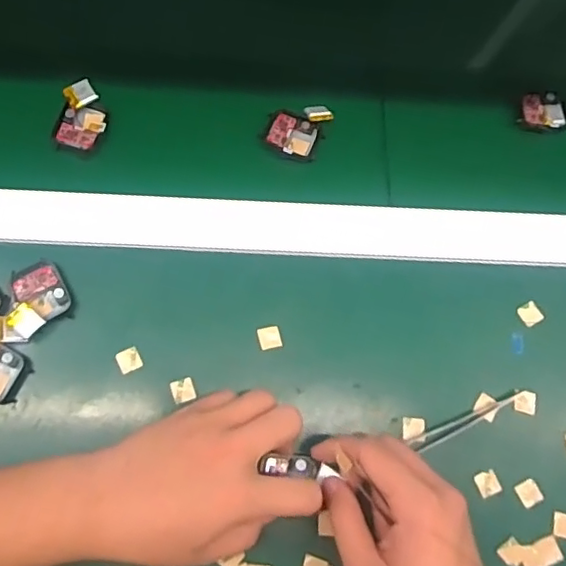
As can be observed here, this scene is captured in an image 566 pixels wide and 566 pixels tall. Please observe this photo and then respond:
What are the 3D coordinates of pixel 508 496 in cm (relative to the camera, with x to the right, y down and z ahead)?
(15.3, 14.6, 42.8)

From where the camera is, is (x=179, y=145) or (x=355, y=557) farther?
(x=179, y=145)

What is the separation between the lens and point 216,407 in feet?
1.220

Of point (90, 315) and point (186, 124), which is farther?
point (186, 124)

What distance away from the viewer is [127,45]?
3.020ft

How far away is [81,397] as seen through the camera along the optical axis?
0.392 meters

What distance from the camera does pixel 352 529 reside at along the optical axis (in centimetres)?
35.3

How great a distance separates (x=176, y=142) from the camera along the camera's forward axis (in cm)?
45.4

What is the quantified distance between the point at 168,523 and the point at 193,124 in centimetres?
29.6

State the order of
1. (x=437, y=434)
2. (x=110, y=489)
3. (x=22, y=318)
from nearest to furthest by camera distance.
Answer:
(x=110, y=489) → (x=22, y=318) → (x=437, y=434)

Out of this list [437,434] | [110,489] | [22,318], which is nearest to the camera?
[110,489]

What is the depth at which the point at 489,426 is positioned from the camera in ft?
1.427

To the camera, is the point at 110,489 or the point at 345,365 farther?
the point at 345,365

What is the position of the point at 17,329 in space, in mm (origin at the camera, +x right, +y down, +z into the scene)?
(-182, 32, 373)

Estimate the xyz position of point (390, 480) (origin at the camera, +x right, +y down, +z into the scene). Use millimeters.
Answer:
(60, 114, 351)

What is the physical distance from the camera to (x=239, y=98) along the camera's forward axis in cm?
45.9

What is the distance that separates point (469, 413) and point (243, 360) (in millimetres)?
166

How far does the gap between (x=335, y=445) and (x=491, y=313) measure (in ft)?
0.556

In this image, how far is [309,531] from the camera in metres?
0.399

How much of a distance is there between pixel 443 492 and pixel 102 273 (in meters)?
0.263

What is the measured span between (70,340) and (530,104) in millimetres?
420

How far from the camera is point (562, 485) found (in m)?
0.437

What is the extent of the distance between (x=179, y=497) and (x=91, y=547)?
0.183ft
